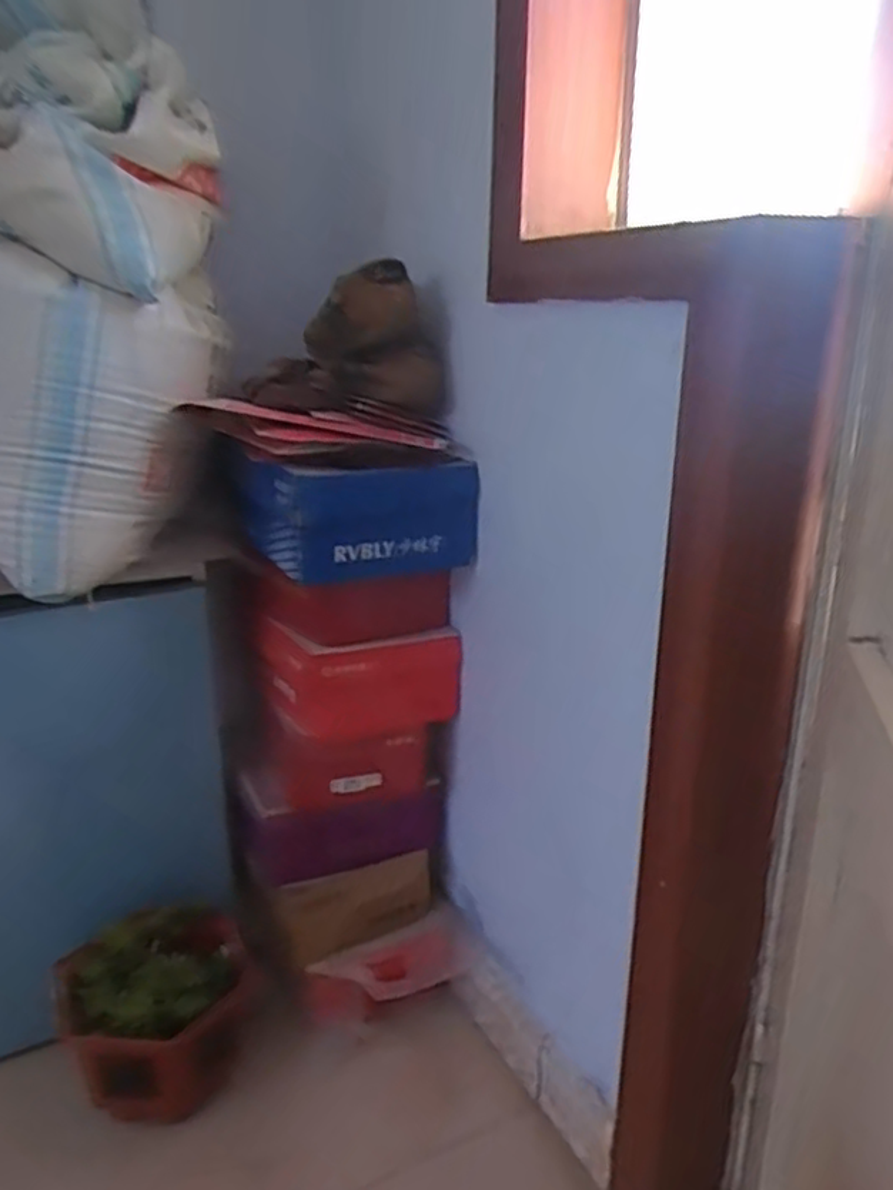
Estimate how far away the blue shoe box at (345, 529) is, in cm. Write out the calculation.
Edge pixels: (243, 519), (478, 522)
Real span ≈ 27.4 cm
Apparent span = √((478 - 243)² + (522 - 519)²) = 235 px
Focal length ≈ 880 px
Depth = focal length × real span / apparent span = 880 × 27.4 / 235 = 102.6 cm
